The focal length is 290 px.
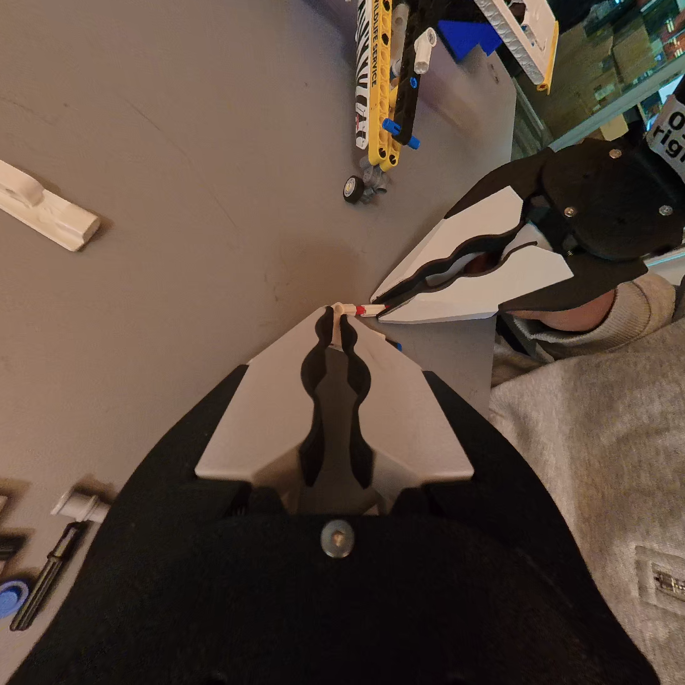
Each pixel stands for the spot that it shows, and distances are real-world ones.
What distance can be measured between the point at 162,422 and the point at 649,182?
25.5 cm

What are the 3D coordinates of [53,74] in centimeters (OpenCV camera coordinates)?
(-10.9, -10.1, 10.8)

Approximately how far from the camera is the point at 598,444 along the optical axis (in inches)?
7.59

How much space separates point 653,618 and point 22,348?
290 mm

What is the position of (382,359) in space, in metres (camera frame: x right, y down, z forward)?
(0.014, 0.006, 0.100)

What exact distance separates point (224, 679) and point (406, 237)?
0.23 meters

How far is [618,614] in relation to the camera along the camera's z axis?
0.482 feet

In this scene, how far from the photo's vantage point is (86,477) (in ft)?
0.30

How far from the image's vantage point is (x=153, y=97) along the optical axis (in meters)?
0.13

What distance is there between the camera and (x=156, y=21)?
0.14 meters

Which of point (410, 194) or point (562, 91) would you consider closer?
point (410, 194)

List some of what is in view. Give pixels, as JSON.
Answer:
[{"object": "white connector", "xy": [338, 310]}]

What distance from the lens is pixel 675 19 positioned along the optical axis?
10.060 ft

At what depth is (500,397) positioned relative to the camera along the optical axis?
0.808 feet

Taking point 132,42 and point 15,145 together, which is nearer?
point 15,145

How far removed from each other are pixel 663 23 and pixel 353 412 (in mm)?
5726

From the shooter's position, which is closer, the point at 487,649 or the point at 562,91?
the point at 487,649

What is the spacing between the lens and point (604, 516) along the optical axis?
170mm
